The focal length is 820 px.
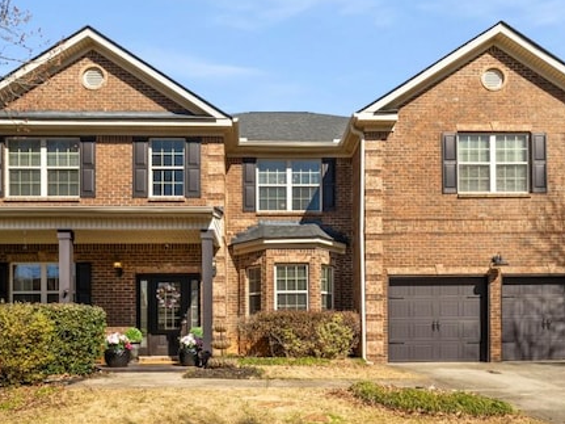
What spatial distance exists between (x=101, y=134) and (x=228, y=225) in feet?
14.2

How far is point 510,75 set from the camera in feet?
67.6

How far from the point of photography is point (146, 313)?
2137 centimetres

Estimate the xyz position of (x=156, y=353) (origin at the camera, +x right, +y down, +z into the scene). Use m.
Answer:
(-3.26, 3.67, 21.32)

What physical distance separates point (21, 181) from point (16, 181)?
13 cm

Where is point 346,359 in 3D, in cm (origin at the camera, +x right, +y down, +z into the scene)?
(154, 353, 1985)

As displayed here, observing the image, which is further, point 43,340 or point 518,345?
point 518,345

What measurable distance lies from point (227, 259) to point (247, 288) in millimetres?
944

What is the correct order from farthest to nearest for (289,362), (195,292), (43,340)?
(195,292) → (289,362) → (43,340)

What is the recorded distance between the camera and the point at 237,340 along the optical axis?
21022 millimetres

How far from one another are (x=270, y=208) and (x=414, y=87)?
5.34 m

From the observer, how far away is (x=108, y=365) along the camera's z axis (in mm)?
18274

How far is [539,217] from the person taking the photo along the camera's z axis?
805 inches

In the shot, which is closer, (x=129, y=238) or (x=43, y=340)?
(x=43, y=340)

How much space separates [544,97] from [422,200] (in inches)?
159

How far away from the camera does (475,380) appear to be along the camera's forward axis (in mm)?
16495

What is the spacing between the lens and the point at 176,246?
2139 centimetres

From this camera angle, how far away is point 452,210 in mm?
20360

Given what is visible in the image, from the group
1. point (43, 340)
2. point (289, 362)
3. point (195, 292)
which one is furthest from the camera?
point (195, 292)

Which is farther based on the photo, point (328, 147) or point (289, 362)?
point (328, 147)

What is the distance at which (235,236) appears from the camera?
74.0 ft

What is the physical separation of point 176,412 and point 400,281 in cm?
1002

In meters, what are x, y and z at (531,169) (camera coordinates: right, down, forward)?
(6.17, -1.04, 20.45)
